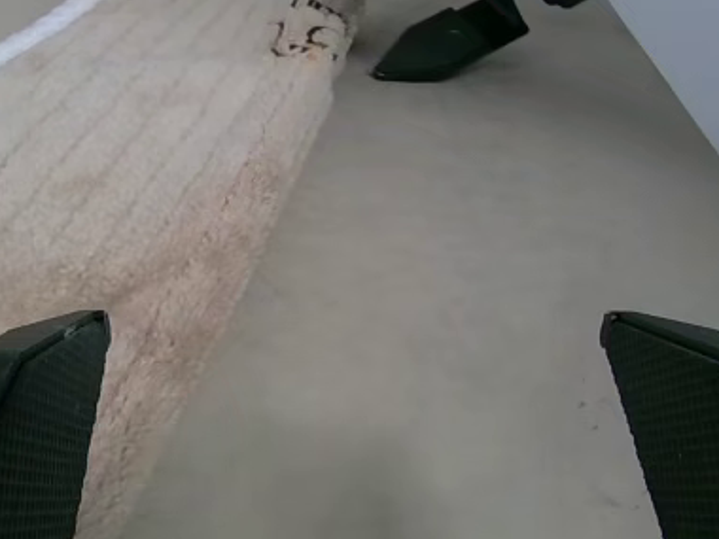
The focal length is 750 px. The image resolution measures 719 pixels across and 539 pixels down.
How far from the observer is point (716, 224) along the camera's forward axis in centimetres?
27.0

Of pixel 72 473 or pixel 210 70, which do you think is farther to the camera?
pixel 210 70

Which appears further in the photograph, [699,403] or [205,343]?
[205,343]

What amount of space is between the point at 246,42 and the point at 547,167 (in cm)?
12.1

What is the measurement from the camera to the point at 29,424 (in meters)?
0.07

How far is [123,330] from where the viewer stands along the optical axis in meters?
0.16

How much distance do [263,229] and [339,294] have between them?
28mm

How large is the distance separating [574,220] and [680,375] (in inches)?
6.55

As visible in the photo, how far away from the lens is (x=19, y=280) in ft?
0.53

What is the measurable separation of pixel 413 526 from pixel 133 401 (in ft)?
0.20

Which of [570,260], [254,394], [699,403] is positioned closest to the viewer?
[699,403]

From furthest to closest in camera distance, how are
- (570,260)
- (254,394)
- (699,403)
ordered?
1. (570,260)
2. (254,394)
3. (699,403)

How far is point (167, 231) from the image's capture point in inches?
7.42

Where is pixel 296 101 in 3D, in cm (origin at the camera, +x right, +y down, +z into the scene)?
(-2.1, -5.7, 25.6)

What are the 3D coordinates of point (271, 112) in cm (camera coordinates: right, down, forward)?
(-2.9, -5.1, 24.6)

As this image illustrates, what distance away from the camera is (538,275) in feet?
0.73

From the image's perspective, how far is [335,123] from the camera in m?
0.26

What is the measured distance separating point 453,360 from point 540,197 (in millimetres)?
90

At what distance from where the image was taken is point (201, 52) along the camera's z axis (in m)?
0.27

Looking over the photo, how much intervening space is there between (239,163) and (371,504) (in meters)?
0.11

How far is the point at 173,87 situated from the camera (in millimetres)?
246

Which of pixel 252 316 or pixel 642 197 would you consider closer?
pixel 252 316

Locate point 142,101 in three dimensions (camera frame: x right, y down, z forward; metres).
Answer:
(-0.069, -0.054, 0.235)
